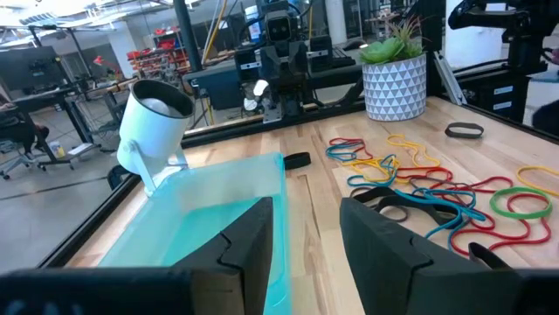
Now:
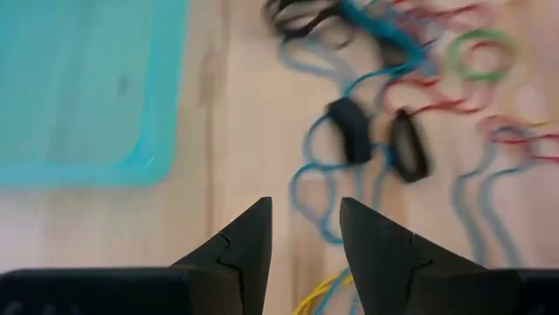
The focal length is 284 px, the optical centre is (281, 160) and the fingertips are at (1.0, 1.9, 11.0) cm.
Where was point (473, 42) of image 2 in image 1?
[509, 196]
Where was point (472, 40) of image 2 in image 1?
[507, 195]
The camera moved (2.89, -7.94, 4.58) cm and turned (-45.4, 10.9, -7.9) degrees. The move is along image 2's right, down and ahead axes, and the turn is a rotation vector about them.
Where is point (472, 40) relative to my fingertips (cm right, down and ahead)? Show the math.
Match in image 1: (507, 195)
Lens distortion: small
Corrected for the turn = (507, 195) rotated by (45.4, -10.9, 7.9) degrees = (471, -17)
Parallax in y = -17 - 40 = -57 px
Pixels from centre = -17 - 160 = -177 px
Depth = (focal length × move down - pixels from centre × move ahead) / parallax = (284 × (-7.94) - (-177) × 4.58) / (-57) = (-2254.96 - (-810.66)) / (-57) = -1444.3 / (-57) = 25.3 cm
Right of the camera ≈ 17.2 cm
Down from the camera ≈ -10.8 cm
From the fingertips = (right, down, depth) - fingertips = (17.2, -10.8, 25.3) - (1.0, 1.9, 11.0) = (16.2, -12.7, 14.3) cm
Is that point where the fingertips would close? no
